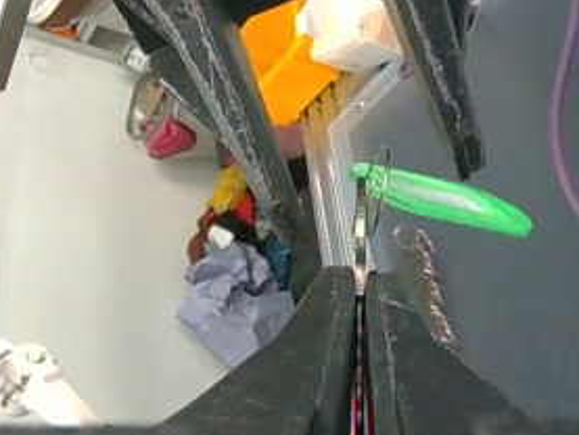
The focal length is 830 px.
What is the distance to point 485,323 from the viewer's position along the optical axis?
2.284ft

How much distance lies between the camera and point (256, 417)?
0.269 ft

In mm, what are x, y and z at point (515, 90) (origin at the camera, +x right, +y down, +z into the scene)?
(202, -113, 714)

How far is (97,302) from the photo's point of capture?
2.507 meters

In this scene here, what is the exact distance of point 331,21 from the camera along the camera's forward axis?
0.861 m

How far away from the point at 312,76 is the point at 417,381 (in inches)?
35.04

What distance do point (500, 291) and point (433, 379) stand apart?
0.620 m

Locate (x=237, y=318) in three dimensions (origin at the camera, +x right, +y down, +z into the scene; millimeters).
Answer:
(-148, 297, 2474)

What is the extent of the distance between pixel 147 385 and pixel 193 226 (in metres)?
0.586

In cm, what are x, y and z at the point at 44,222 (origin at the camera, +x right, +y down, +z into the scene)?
(-72.8, 1.3, 256.6)

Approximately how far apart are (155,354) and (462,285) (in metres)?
1.893

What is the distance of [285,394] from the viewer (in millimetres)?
88

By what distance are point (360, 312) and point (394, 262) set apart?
27.06 inches

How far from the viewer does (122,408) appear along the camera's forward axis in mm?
2380

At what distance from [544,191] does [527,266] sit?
64mm

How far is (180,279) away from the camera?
2.681 meters

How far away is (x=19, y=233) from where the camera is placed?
8.220ft

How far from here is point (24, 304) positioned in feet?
7.877
